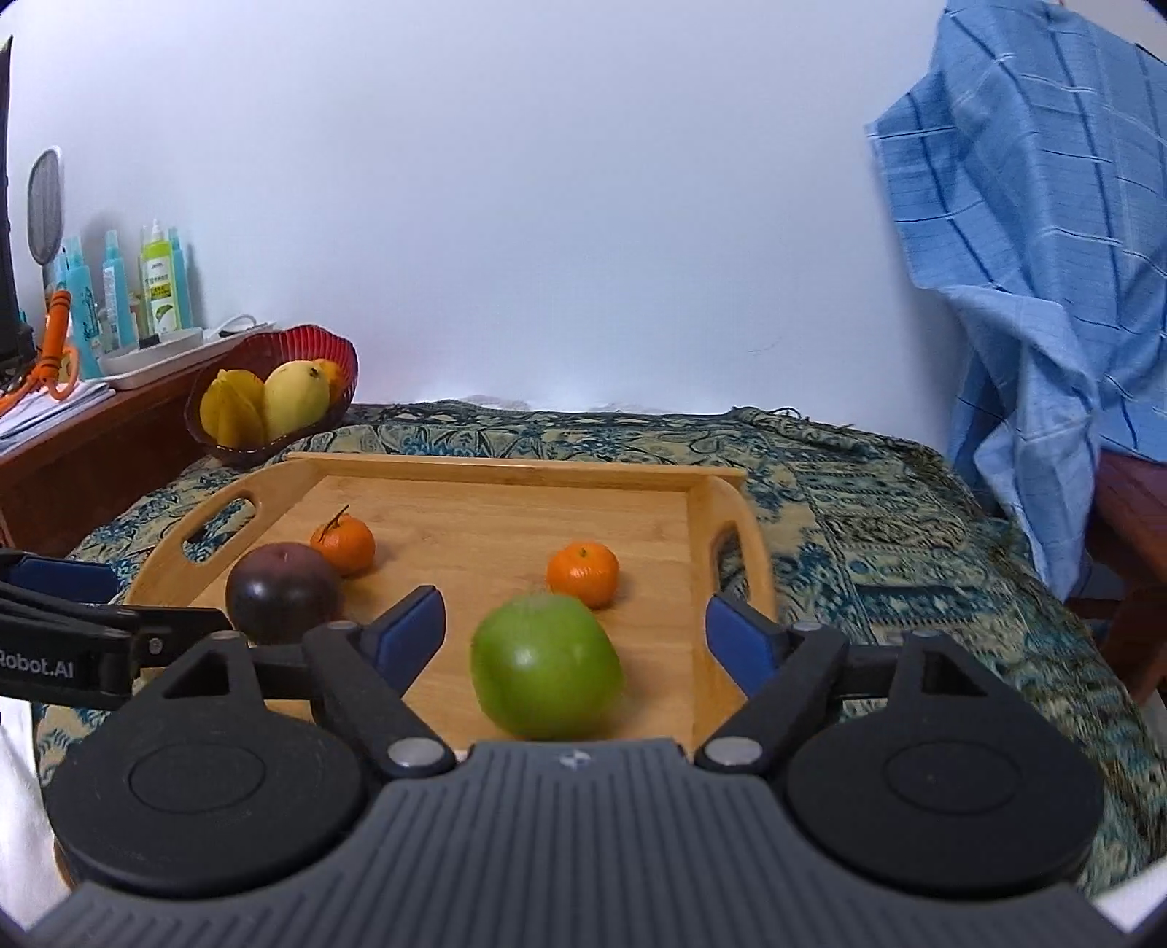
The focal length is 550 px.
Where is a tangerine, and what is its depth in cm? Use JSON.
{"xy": [585, 571], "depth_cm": 27.0}
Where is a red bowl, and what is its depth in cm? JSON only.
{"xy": [265, 350], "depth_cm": 62.0}
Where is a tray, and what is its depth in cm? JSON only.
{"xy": [475, 528], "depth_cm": 35.7}
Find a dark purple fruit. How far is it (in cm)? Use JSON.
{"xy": [281, 587], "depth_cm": 23.1}
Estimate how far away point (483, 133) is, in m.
0.60
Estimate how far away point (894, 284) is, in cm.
58.4
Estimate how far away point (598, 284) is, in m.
0.66
